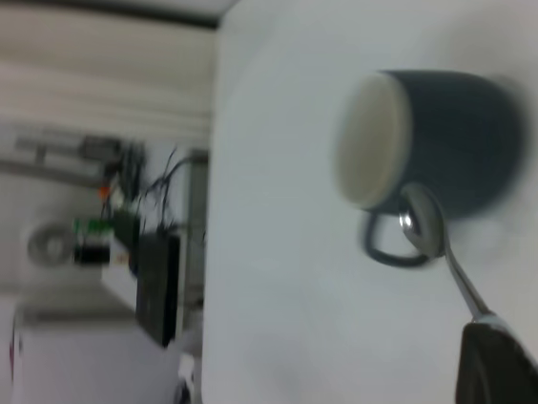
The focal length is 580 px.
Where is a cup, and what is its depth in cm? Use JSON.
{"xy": [444, 131], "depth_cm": 31.0}
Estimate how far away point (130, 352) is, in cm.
289.7
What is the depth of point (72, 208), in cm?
283.5
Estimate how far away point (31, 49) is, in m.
0.80
